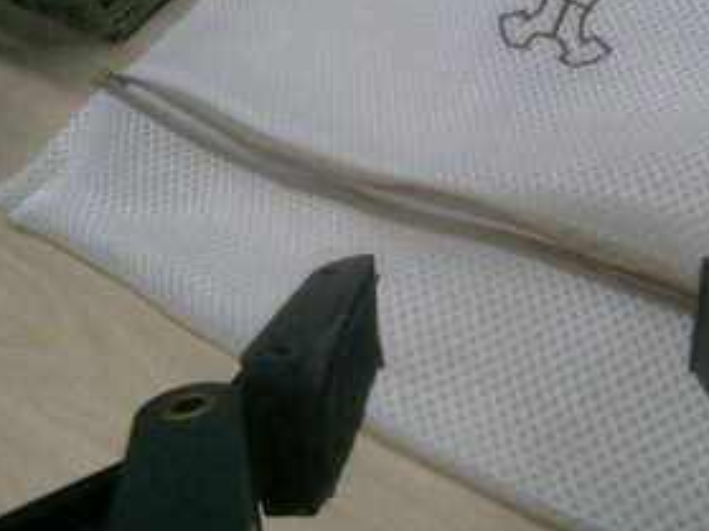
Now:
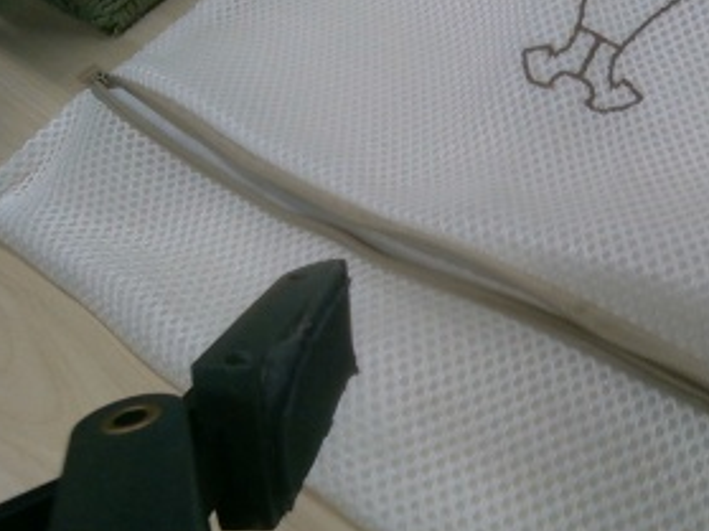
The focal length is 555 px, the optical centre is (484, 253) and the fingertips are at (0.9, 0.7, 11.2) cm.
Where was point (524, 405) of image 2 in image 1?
[523, 324]
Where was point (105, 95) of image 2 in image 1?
[120, 92]
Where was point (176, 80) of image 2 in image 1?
[183, 73]
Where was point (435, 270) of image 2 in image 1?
[436, 217]
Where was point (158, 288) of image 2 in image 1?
[186, 255]
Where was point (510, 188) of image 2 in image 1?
[497, 139]
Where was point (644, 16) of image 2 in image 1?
out of view
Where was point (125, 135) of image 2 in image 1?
[142, 126]
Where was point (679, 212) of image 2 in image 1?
[650, 142]
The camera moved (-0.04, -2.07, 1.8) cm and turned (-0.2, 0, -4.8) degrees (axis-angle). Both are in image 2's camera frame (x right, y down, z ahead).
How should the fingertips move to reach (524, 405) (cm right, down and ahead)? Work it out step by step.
Match in image 1: (523, 324)
Lens distortion: small
Without the rotation = (523, 324) rotated by (0.2, 0, 4.8) degrees = (517, 325)
Disparity in y = 325 - 405 = -80 px
Pixels from centre = 325 - 253 = 72 px
Depth = (focal length * move down - pixels from centre * move ahead) / disparity = (555 * (-2.07) - 72 * 1.8) / (-80) = (-1148.85 - 129.6) / (-80) = -1278.45 / (-80) = 16.0 cm
Right of the camera = (x - centre x) * depth / focal length = (524 - 484) * 16.0 / 555 = 1.2 cm
Down from the camera = (y - centre y) * depth / focal length = (405 - 253) * 16.0 / 555 = 4.4 cm
From the fingertips = (right, down, depth) - fingertips = (1.2, 4.4, 16.0) - (0.9, 0.7, 11.2) = (0.3, 3.7, 4.8) cm
Would closing now pinch that exact spot? no
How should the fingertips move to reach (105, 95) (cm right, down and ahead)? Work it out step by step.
Match in image 1: (120, 92)
Lens distortion: small
Without the rotation = (120, 92) rotated by (0.2, 0, 4.8) degrees = (134, 60)
Disparity in y = 60 - 95 = -35 px
Pixels from centre = 60 - 253 = -193 px
Depth = (focal length * move down - pixels from centre * move ahead) / disparity = (555 * (-2.07) - (-193) * 1.8) / (-35) = (-1148.85 - (-347.4)) / (-35) = -801.45 / (-35) = 22.9 cm
Right of the camera ≈ -15.8 cm
Down from the camera ≈ -6.6 cm
From the fingertips = (right, down, depth) - fingertips = (-15.8, -6.6, 22.9) - (0.9, 0.7, 11.2) = (-16.7, -7.3, 11.7) cm
Would closing now pinch that exact spot? no
